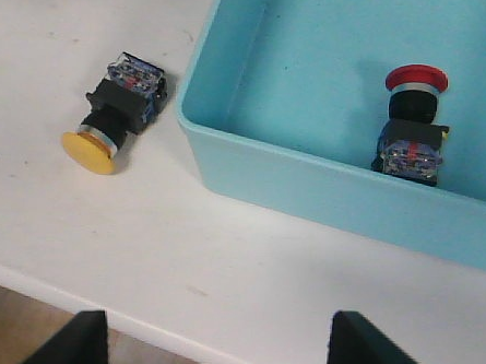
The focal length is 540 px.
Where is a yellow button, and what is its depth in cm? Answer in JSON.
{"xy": [85, 150], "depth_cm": 34.1}
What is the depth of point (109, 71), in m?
0.36
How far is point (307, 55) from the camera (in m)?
0.39
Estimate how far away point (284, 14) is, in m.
0.40
